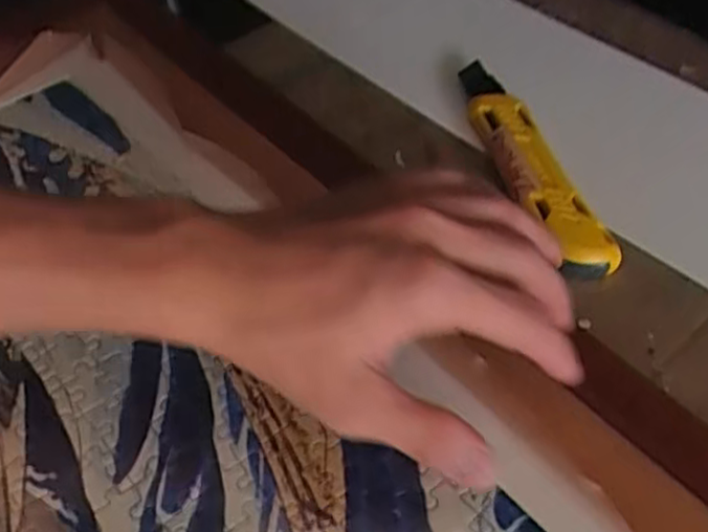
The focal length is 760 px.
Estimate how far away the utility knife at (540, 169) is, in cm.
41.0
